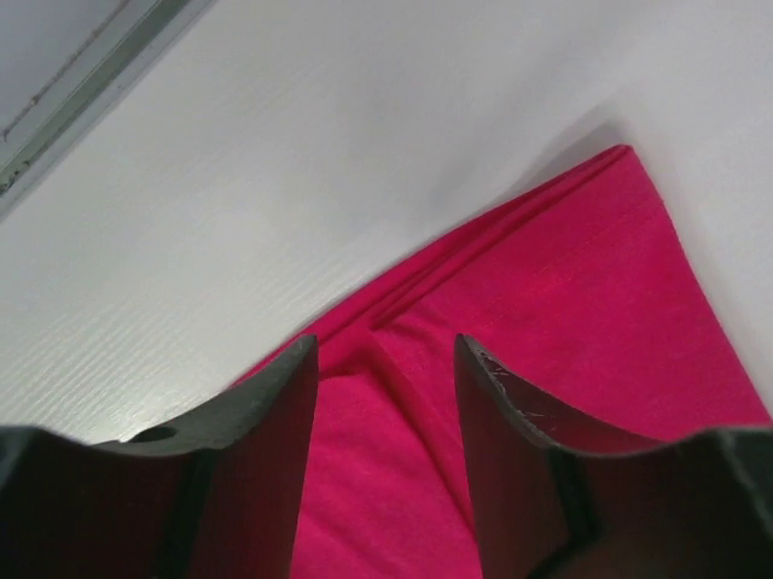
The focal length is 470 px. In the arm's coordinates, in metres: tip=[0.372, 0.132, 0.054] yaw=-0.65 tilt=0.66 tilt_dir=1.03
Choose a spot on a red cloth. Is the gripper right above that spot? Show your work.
Red cloth: at (573, 282)
Where the gripper would land: (397, 310)
Gap right in the picture: about 0.069 m
Gap up in the picture: about 0.012 m
Picture right, in the arm's axes = (cos(yaw), sin(yaw)) = (cos(-0.65), sin(-0.65)) = (0.796, -0.605)
Picture up, in the arm's axes = (-sin(yaw), cos(yaw)) = (0.605, 0.796)
Move = gap right * picture right + gap up * picture up = 0.069 * (0.796, -0.605) + 0.012 * (0.605, 0.796) = (0.062, -0.032) m
Goal = tip + move = (0.372, 0.132) + (0.062, -0.032) = (0.434, 0.100) m
Distance to move = sqrt(0.062^2 + (-0.032)^2) = 0.070 m
Lined up (within 0.02 m)? 0.070 >= 0.02, so no
